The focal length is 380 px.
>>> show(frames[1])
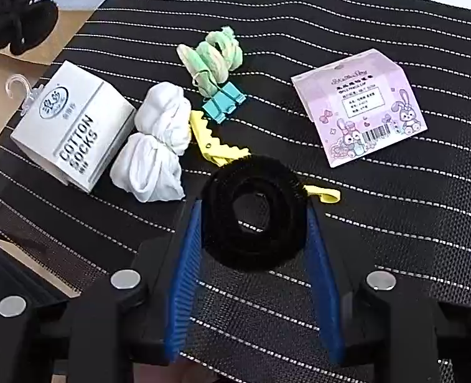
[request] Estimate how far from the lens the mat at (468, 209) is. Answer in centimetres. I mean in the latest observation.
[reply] Maybe 18.5 cm.
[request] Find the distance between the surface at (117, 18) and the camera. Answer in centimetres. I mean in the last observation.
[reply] Close to 34.1 cm.
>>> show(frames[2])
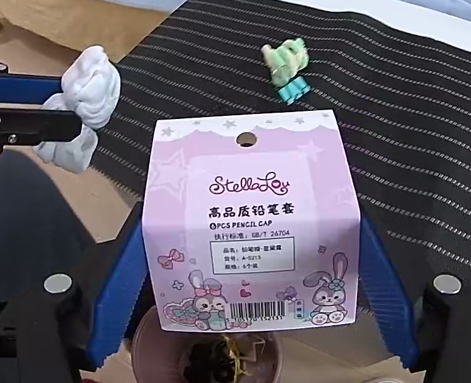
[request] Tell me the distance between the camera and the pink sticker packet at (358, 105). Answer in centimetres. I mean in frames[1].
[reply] About 21.1 cm.
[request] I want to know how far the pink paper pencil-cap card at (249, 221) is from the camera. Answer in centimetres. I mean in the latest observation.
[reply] Its depth is about 10.8 cm.
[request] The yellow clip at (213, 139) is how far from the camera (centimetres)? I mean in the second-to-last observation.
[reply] Around 22.3 cm.
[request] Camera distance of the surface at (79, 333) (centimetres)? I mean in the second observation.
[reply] Looks like 7.3 cm.
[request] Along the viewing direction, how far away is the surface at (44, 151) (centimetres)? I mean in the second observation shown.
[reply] Close to 19.2 cm.
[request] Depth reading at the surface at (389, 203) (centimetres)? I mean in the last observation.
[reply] About 27.6 cm.
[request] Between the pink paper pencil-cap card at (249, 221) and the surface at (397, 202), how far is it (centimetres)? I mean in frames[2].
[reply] Roughly 20.4 cm in a straight line.
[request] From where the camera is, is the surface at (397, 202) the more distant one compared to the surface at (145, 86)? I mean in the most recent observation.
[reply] No
